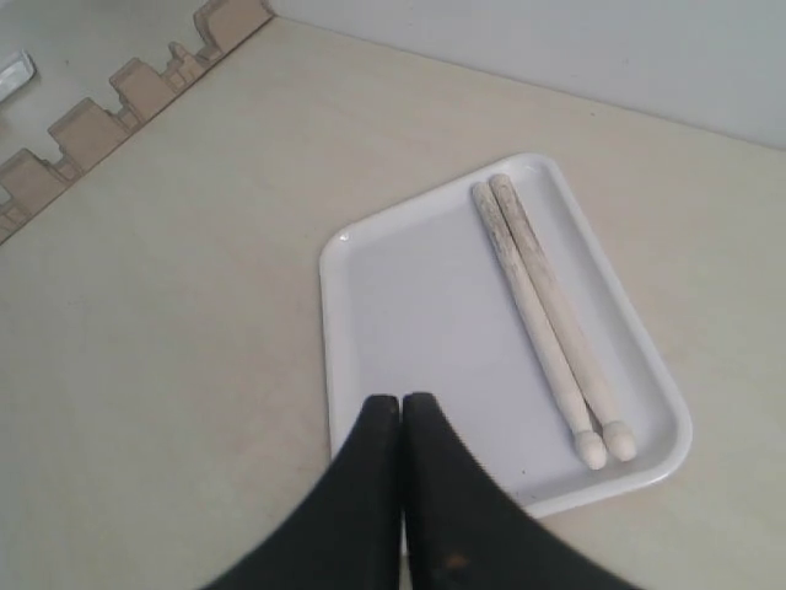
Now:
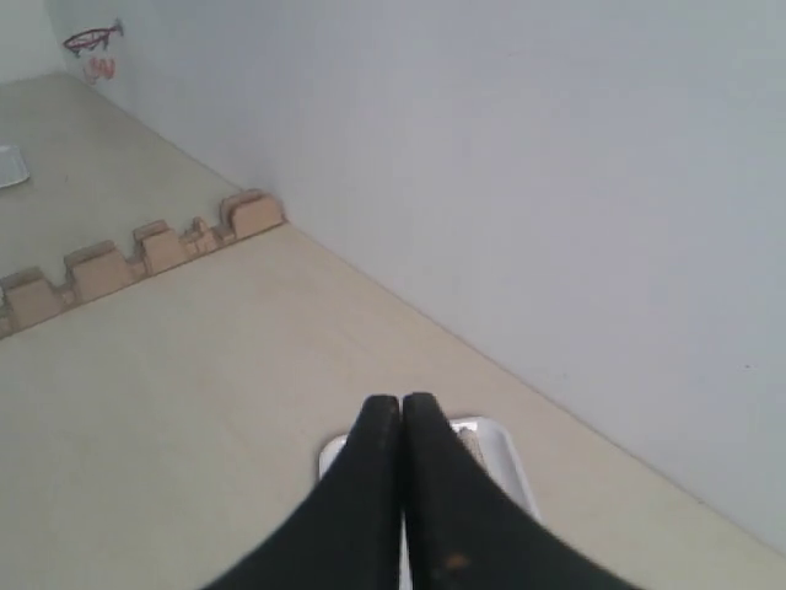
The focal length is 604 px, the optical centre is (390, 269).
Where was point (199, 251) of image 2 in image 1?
[186, 81]
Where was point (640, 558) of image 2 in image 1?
[768, 271]
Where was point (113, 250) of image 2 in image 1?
[91, 106]
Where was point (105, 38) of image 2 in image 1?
out of view
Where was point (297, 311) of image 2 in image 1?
[292, 108]
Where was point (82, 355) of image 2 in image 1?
[88, 224]
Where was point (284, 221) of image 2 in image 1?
[271, 16]
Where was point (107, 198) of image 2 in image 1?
[103, 64]
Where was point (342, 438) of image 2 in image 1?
[346, 230]
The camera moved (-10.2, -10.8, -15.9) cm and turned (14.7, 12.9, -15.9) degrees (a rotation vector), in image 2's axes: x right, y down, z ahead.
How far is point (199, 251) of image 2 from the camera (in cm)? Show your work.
Same point in image 1: (186, 81)
Lens distortion: small
Corrected for the turn = (186, 81) rotated by (-14.7, -12.9, 15.9) degrees = (81, 162)
Shift in x = 81 - 199 = -118 px
Pixels from centre = 81 - 390 = -309 px
Depth = (focal length × move right - pixels from centre × move ahead) / shift = (604 × (-10.2) - (-309) × (-15.9)) / (-118) = (-6160.8 - 4913.1) / (-118) = -11073.9 / (-118) = 93.8 cm
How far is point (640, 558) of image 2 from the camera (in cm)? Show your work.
Same point in image 1: (768, 271)
Lens distortion: small
Corrected for the turn = (768, 271) rotated by (-14.7, -12.9, 15.9) degrees = (580, 502)
Shift in x = 580 - 640 = -60 px
Pixels from centre = 580 - 390 = 190 px
Depth = (focal length × move right - pixels from centre × move ahead) / shift = (604 × (-10.2) - 190 × (-15.9)) / (-60) = (-6160.8 - (-3021)) / (-60) = -3139.8 / (-60) = 52.3 cm
